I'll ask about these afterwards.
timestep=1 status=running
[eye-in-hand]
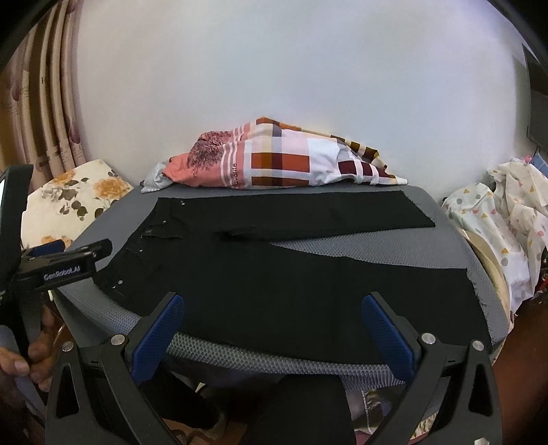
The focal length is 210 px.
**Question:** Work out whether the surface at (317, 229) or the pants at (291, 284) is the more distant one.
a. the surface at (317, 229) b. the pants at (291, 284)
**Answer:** a.

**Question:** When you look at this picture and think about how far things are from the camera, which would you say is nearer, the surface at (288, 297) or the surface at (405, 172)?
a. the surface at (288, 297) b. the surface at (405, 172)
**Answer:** a.

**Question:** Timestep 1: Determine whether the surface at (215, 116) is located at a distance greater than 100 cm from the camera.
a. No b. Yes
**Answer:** a.

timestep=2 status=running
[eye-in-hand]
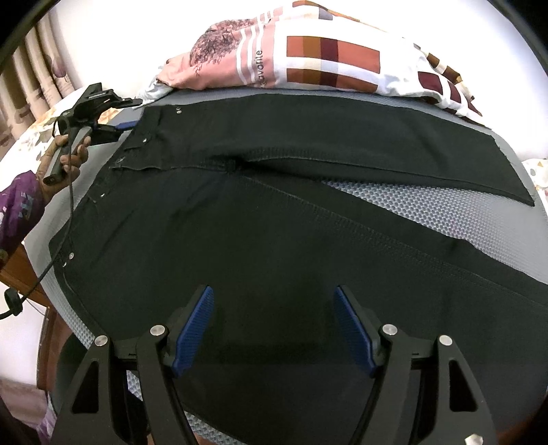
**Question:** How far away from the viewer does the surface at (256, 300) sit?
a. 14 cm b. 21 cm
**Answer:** a.

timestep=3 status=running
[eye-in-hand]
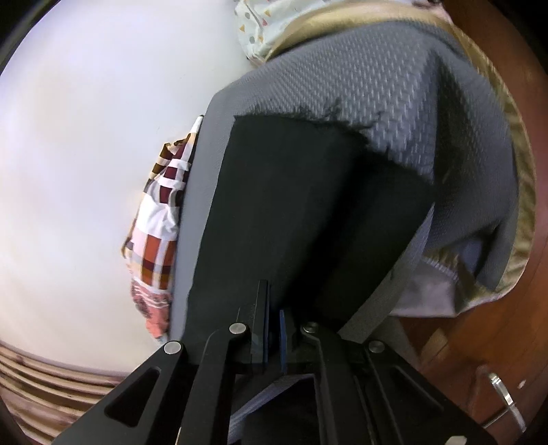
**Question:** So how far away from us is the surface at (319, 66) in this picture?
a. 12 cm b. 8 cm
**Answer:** a.

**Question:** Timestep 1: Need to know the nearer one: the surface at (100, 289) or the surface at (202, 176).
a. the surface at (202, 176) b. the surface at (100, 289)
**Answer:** b.

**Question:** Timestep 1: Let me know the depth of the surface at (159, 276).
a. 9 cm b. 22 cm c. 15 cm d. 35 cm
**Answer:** d.

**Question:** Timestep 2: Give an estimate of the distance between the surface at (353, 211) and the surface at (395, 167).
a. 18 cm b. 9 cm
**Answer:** b.

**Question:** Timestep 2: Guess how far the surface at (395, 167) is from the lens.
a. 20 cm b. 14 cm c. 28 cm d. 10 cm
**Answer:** a.

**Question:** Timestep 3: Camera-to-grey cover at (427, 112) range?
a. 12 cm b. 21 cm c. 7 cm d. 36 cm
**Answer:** c.

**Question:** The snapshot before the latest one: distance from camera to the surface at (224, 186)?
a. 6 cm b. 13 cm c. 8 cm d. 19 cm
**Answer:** d.

